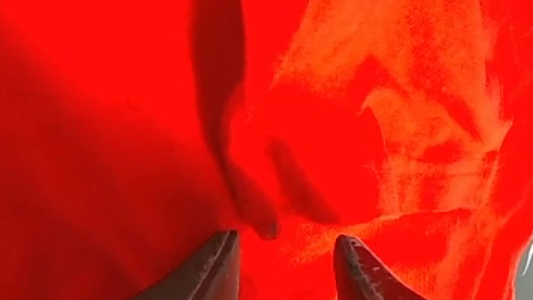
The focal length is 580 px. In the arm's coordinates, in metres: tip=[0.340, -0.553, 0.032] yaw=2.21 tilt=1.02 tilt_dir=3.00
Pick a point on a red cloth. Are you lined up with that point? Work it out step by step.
Red cloth: pixel (114, 36)
Spot straight below the gripper: (258, 240)
Error right in the picture: about -0.038 m
Error up in the picture: about 0.052 m
Picture right, in the arm's axes = (cos(yaw), sin(yaw)) = (cos(2.21), sin(2.21)) = (-0.597, 0.803)
Picture up, in the arm's axes = (-sin(yaw), cos(yaw)) = (-0.803, -0.597)
Move = error right * picture right + error up * picture up = -0.038 * (-0.597, 0.803) + 0.052 * (-0.803, -0.597) = (-0.019, -0.062) m
Goal = tip + move = (0.340, -0.553) + (-0.019, -0.062) = (0.321, -0.615) m
Distance to move = sqrt((-0.019)^2 + (-0.062)^2) = 0.065 m
Lined up (within 0.02 m)? 0.065 >= 0.02, so no
